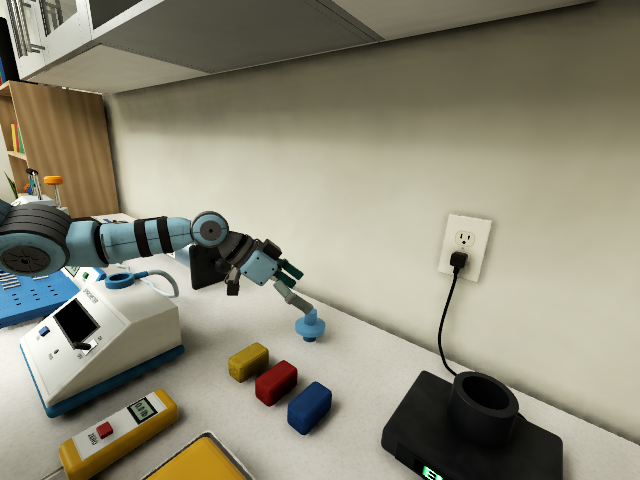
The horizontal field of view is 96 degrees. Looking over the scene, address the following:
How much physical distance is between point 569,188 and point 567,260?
0.381ft

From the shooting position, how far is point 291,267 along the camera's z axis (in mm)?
655

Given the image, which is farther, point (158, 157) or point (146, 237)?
point (158, 157)

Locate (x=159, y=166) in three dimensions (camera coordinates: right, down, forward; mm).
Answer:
(-723, -331, 1305)

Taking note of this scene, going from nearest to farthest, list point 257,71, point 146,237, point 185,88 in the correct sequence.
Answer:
point 146,237 < point 257,71 < point 185,88

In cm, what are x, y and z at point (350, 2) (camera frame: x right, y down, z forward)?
(4.6, -35.8, 43.7)

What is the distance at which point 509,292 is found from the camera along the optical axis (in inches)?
20.97

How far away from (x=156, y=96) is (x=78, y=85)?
41.2 centimetres

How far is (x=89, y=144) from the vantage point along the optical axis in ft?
4.977

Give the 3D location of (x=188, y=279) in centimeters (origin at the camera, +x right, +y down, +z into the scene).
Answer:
(-40.8, 12.3, 90.0)

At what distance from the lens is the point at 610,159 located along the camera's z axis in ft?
1.374

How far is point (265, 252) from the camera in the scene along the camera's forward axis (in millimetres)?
549

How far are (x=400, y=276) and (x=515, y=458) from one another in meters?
0.360

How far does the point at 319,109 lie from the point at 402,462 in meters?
0.707

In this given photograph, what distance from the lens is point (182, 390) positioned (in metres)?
0.495

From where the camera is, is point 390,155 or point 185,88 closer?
point 390,155

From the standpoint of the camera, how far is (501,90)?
482 millimetres

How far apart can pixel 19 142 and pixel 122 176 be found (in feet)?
1.786

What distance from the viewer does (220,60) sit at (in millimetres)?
776

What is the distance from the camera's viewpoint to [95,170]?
156.2cm

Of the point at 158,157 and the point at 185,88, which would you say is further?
the point at 158,157

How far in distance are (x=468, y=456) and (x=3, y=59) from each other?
7.562ft

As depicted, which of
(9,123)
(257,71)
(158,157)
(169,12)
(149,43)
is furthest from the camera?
(9,123)
